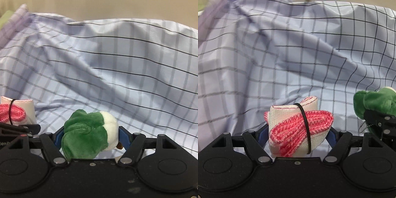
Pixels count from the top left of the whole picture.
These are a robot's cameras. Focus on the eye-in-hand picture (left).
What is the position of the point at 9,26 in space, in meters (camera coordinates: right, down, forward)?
(-0.266, -0.220, 0.206)

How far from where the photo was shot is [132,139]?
95mm

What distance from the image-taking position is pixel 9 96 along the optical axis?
221 mm

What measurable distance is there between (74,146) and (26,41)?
32.5 cm

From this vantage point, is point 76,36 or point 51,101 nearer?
point 76,36

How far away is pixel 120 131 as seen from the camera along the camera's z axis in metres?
0.118

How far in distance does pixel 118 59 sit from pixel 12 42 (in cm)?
30.0

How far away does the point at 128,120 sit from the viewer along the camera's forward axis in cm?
25.5

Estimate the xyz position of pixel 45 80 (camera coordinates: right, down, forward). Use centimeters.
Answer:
(-15.2, -5.3, 29.5)

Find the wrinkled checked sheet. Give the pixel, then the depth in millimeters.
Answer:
[120, 68], 213 millimeters

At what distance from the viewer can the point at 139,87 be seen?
0.723 ft

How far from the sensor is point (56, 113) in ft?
0.974

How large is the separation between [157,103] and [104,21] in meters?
0.207

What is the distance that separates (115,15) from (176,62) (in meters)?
0.152

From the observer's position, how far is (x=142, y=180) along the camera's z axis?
0.040 meters

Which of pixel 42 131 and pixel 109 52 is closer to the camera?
pixel 109 52

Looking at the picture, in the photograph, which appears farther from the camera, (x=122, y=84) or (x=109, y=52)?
(x=122, y=84)

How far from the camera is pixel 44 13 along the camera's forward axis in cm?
23.9
